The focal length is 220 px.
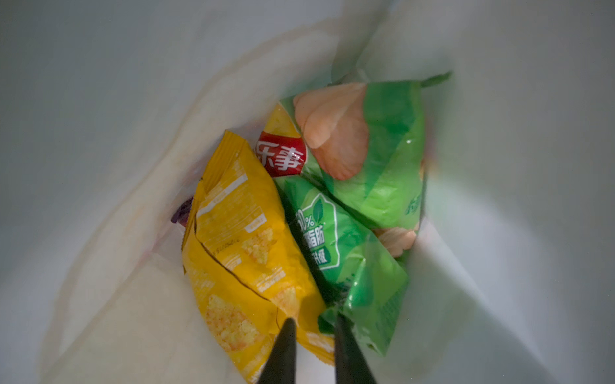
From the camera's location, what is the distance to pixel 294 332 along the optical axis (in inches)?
3.22

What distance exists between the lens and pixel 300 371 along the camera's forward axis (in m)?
0.18

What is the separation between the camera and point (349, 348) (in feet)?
0.24

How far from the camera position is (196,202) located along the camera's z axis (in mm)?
155

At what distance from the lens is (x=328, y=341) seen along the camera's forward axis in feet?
0.35

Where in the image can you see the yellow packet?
(236, 254)

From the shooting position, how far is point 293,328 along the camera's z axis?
0.274ft

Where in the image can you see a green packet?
[348, 261]

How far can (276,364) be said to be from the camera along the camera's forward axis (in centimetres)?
6.7
